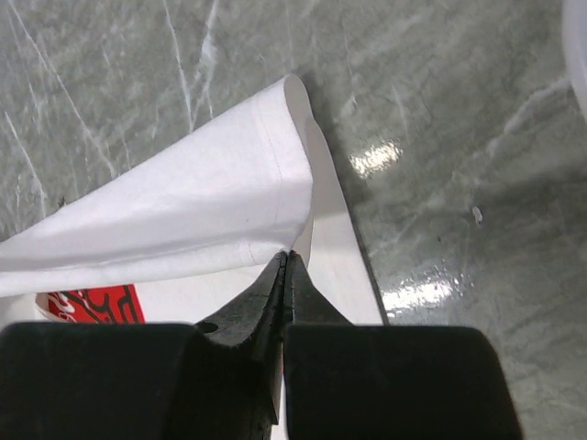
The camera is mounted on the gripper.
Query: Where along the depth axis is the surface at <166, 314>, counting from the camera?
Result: Approx. 11.9 inches.
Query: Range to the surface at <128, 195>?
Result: Approx. 10.9 inches.
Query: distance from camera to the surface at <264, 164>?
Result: Approx. 8.3 inches.
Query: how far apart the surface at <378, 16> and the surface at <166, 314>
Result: Approx. 10.5 inches.
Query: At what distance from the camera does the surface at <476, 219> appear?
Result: Approx. 6.7 inches.
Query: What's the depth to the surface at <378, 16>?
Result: Approx. 6.8 inches.
